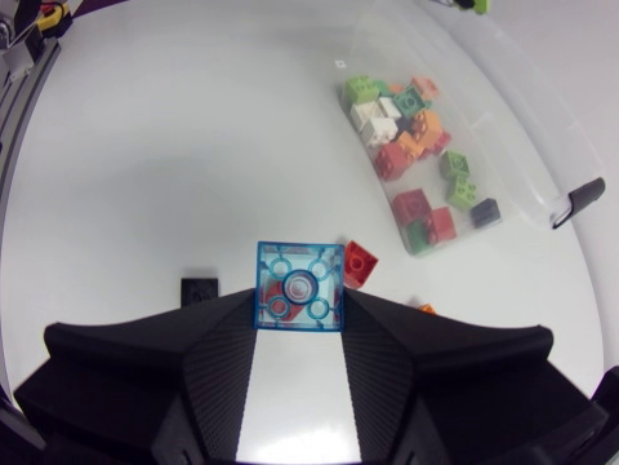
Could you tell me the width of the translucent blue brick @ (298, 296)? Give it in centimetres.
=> 2.9
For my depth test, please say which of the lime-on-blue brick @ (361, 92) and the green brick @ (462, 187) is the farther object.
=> lime-on-blue brick
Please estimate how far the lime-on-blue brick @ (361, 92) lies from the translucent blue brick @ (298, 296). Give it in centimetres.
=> 27.6
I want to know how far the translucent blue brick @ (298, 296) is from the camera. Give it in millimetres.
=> 95
